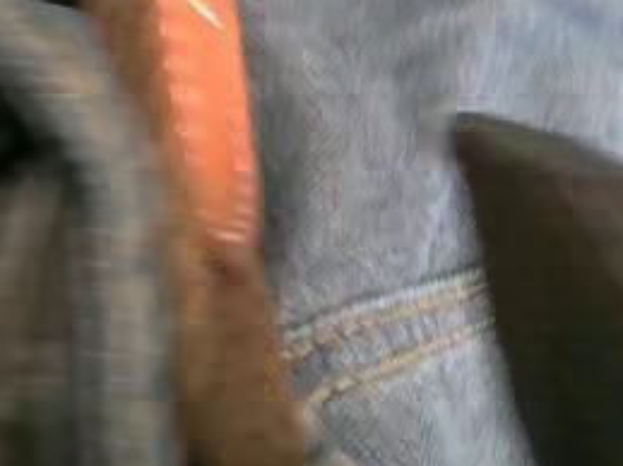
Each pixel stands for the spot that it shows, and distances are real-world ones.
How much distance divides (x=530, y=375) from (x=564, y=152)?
2.0 centimetres

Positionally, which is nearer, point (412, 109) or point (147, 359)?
point (147, 359)

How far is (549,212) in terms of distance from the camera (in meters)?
0.079

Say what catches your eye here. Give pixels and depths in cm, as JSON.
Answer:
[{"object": "belt", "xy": [174, 154], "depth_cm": 8.7}]

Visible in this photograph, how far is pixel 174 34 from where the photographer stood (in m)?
0.088

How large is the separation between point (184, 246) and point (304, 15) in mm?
56

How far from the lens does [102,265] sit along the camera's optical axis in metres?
0.080

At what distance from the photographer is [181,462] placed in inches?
3.21

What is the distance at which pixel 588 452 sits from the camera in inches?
2.95

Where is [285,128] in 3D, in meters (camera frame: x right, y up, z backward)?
(-0.003, 0.013, -0.119)

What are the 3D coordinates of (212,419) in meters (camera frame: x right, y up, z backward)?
(-0.009, -0.016, -0.086)

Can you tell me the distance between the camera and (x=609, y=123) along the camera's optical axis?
0.609ft

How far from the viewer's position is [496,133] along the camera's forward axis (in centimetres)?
9.5

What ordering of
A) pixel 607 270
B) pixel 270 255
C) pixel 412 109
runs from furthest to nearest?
pixel 412 109, pixel 270 255, pixel 607 270

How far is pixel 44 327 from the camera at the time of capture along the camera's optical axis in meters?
0.072

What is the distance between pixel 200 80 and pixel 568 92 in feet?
0.340

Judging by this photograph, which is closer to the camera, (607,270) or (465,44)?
(607,270)

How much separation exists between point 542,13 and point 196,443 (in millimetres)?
118
